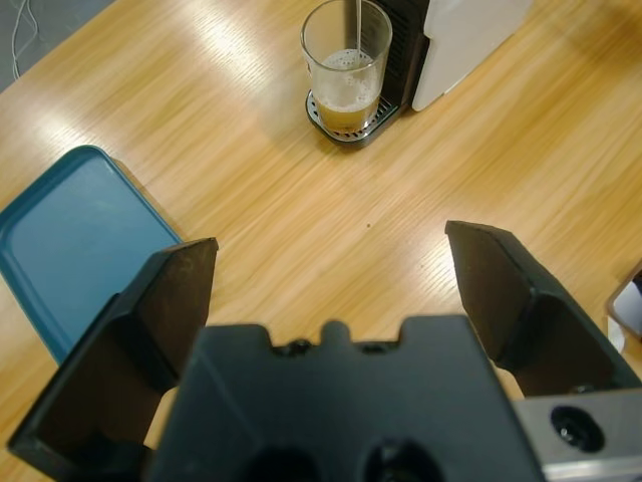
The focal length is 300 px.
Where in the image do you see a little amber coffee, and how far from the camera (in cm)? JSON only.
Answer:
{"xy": [348, 106], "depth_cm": 26.9}

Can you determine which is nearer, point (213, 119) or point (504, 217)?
point (504, 217)

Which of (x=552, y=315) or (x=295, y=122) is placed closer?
(x=552, y=315)

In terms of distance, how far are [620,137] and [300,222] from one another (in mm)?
367

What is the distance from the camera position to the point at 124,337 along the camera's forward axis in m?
0.073

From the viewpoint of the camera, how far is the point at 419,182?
32.3 cm

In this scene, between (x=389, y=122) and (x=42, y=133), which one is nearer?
(x=389, y=122)

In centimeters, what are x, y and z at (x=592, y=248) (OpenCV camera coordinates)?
(26.9, -1.2, 30.0)

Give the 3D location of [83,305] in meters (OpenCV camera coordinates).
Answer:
(-0.261, 0.048, 0.316)

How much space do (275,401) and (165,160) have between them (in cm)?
37.5

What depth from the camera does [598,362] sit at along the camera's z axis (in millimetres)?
60

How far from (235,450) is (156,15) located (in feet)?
1.750

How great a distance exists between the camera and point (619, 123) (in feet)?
1.063

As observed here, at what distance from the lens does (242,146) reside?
342 millimetres

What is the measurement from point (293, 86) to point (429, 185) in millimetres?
198

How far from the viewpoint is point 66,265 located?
32.5 centimetres

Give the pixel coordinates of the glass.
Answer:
[346,64]

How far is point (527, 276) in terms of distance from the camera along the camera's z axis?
3.00 inches

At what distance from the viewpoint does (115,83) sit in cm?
36.7
